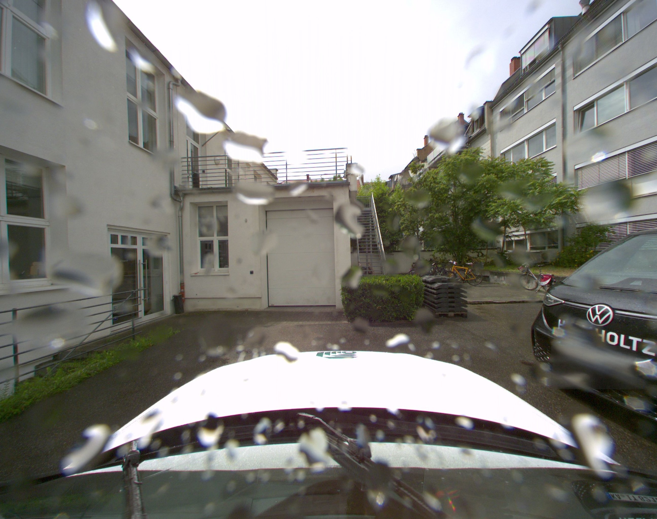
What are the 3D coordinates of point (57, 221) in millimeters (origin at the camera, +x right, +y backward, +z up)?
(-5668, -5050, 748)

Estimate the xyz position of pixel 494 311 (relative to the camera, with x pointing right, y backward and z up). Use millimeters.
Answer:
(4328, -6599, -1419)

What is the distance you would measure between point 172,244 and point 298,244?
4073 millimetres

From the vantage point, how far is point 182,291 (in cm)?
810

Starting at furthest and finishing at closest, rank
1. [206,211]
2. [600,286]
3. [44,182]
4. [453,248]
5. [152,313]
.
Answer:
[453,248]
[206,211]
[152,313]
[44,182]
[600,286]

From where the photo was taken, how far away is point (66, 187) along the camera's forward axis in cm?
508

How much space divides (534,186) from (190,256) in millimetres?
14904

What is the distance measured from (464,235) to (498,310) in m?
8.81

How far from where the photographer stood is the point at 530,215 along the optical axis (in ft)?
41.2

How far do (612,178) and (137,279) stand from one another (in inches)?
802

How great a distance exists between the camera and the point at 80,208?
5.23m

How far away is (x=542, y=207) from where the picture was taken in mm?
10786

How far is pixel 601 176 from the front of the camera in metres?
11.9

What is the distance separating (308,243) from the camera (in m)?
8.67

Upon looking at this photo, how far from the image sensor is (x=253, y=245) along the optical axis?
8.09 meters

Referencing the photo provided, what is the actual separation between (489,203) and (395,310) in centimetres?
988

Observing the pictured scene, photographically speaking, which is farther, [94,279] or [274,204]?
[274,204]

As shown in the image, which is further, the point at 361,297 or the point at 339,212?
the point at 339,212

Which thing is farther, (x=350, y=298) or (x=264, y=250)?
(x=264, y=250)

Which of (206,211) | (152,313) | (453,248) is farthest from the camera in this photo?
(453,248)

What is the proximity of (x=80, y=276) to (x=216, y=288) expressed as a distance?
336 cm

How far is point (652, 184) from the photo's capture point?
398 inches

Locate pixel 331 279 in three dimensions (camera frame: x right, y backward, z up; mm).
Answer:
(-53, -8623, -733)
